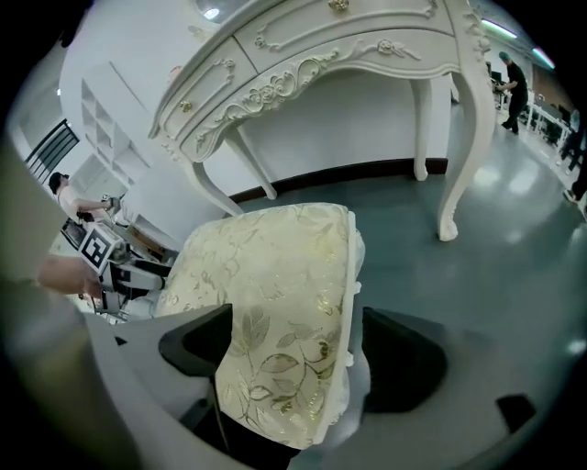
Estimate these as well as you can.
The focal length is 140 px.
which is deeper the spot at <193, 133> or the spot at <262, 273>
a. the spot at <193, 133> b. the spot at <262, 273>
a
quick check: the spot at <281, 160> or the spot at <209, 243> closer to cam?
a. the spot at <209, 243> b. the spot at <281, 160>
a
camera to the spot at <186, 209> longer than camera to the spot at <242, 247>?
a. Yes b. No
a
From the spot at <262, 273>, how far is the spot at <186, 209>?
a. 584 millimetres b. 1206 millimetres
b
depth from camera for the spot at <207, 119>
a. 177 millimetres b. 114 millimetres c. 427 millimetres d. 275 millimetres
d
